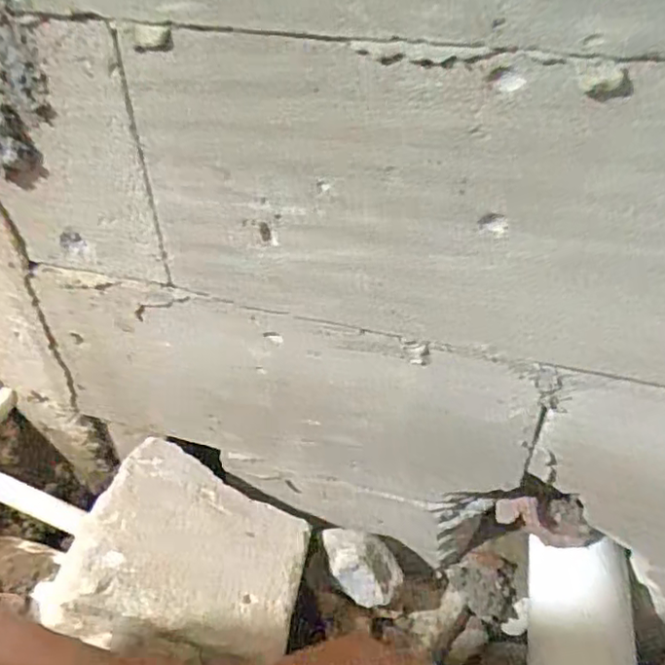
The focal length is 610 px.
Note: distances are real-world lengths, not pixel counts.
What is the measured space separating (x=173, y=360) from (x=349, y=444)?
0.179m

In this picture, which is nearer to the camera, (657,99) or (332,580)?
(657,99)

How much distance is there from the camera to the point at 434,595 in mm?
628

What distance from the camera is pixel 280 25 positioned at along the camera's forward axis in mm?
328

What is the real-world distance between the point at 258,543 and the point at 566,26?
472 millimetres

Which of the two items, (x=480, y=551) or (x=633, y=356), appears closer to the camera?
(x=633, y=356)

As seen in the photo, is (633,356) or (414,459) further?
(414,459)

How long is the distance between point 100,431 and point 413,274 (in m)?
0.451

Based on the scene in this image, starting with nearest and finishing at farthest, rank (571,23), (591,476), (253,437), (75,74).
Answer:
(571,23) → (75,74) → (591,476) → (253,437)

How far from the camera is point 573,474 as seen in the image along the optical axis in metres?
0.489

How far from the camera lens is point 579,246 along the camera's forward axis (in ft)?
1.213

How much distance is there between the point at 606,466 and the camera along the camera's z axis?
1.561ft

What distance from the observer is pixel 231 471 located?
2.127 feet

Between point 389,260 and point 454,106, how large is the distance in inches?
4.36

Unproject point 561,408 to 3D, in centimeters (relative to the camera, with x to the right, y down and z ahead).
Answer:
(17.1, 5.7, 45.2)

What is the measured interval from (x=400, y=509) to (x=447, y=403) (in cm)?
16.3

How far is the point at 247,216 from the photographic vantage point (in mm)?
427

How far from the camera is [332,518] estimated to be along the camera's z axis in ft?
2.098

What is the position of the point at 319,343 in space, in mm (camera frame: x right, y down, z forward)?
(-10, 9, 487)

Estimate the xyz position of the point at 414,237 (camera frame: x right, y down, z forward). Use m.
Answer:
(0.054, -0.062, 0.399)

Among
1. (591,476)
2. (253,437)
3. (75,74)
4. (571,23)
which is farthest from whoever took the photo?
(253,437)

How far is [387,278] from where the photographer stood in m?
0.425

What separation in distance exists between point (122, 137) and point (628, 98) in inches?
12.31
